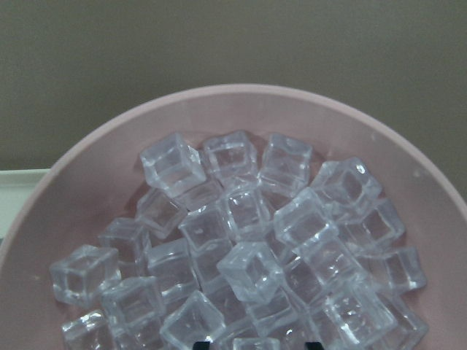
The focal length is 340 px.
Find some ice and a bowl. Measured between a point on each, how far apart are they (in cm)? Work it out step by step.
Ice: pixel (90, 271), depth ≈ 16.0 cm
Bowl: pixel (95, 185), depth ≈ 15.3 cm
Difference in the image plane ≈ 4.1 cm
Depth difference = 16.0 - 15.3 = 0.7 cm
Straight-line distance = √(difference in the image plane² + depth difference²) = √(4.1² + 0.7²) = 4.2 cm
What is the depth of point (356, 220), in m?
0.164
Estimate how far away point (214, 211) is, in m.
0.176
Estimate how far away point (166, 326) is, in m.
0.164
